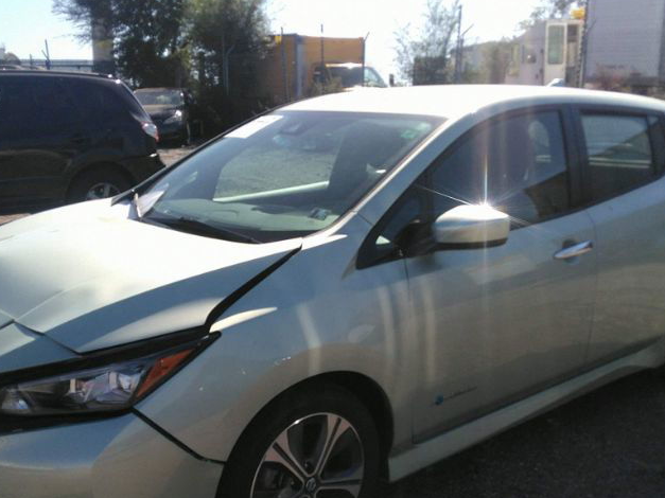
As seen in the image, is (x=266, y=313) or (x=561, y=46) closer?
(x=266, y=313)

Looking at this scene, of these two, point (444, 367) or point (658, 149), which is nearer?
point (444, 367)

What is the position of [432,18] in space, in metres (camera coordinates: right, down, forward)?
(2.03, -4.69, 17.92)

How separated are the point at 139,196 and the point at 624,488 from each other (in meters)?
2.58

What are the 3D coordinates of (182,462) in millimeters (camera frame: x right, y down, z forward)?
(-452, 646, 2546)

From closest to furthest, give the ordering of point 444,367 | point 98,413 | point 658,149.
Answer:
point 98,413 < point 444,367 < point 658,149

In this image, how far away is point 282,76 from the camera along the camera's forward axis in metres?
27.3

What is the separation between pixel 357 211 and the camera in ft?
10.5

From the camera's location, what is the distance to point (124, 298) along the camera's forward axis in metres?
2.71

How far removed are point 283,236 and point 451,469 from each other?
4.67 ft

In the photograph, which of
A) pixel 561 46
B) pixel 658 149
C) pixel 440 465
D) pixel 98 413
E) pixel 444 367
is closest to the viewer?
pixel 98 413

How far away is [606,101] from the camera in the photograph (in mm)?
4351

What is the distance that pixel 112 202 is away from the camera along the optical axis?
4.21 m

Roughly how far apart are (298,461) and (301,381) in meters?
0.29

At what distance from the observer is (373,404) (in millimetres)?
3125

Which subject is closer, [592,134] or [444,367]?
[444,367]

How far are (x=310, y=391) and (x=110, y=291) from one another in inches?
28.9

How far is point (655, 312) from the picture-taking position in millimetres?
4340

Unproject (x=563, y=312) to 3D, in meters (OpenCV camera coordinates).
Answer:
(1.01, 0.28, 3.75)

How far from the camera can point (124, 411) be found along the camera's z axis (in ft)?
8.19

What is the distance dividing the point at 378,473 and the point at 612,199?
183 centimetres

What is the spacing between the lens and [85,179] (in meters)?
9.35

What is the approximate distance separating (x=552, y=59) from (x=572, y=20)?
107cm
